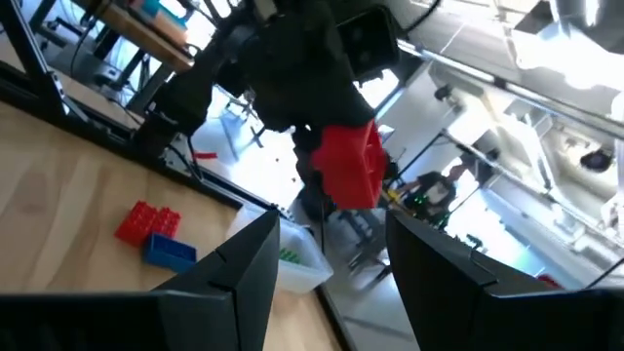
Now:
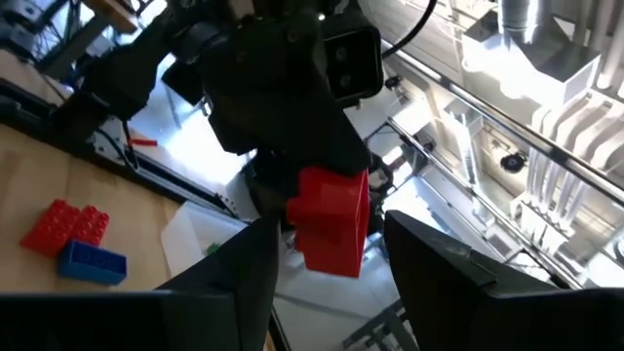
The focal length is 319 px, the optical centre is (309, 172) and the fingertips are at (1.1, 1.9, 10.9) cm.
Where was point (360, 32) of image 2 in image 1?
[371, 13]
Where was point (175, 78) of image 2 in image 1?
[223, 75]
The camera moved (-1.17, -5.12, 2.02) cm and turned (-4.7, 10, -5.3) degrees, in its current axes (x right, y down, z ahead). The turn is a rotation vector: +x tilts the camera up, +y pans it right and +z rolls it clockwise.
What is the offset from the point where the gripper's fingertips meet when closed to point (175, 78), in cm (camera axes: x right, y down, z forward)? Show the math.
In image 1: (223, 75)
Lens distortion: small
With the camera's turn undone = (223, 75) rotated by (4.7, -10, 5.3) degrees = (168, 27)
Parallax in y = 27 − 78 = -51 px
Pixels from centre = 27 − 172 = -145 px
Depth = (focal length × move down − pixels from centre × move ahead) ÷ parallax = (319 × (-5.12) − (-145) × 2.02) ÷ (-51) = (-1633.28 − (-292.9)) ÷ (-51) = -1340.38 ÷ (-51) = 26.3 cm
Right of the camera ≈ -11.1 cm
Down from the camera ≈ -7.9 cm
Offset = (right, down, depth) − fingertips = (-11.1, -7.9, 26.3) − (1.1, 1.9, 10.9) = (-12.2, -9.8, 15.4) cm
Between the fingers? no
